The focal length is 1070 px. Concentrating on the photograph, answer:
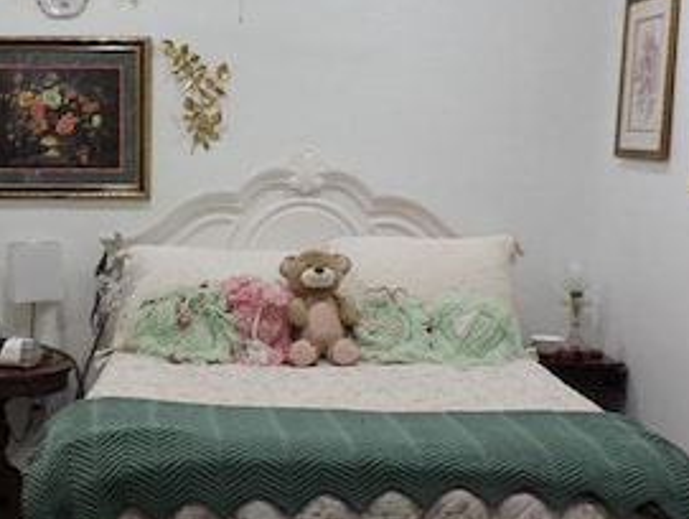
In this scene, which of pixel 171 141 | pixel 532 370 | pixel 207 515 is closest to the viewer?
pixel 207 515

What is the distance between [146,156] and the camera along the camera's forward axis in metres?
4.06

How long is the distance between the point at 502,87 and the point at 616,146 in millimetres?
485

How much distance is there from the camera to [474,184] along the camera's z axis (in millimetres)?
4308

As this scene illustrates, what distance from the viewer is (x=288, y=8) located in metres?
4.13

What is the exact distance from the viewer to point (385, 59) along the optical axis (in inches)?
165

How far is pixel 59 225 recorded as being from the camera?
406 cm

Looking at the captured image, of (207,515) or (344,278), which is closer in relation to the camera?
(207,515)

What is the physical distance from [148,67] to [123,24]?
194 millimetres

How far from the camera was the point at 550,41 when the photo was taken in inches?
170

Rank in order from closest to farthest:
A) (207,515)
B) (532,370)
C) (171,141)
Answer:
(207,515) < (532,370) < (171,141)

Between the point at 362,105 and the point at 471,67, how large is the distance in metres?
0.46

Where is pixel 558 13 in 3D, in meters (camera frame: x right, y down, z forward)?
(0.83, -0.97, 4.30)

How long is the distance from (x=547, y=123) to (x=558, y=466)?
217cm

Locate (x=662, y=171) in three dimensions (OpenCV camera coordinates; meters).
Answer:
(1.06, -0.30, 3.78)

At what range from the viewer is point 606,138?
4.28m

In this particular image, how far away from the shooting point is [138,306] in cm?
348

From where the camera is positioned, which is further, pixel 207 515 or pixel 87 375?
pixel 87 375

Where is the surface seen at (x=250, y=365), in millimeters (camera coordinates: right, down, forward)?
(-301, 332, 3376)

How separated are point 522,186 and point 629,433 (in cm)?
183

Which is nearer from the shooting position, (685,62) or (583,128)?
(685,62)

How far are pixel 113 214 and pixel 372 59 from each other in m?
1.18

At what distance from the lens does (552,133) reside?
4.34 m
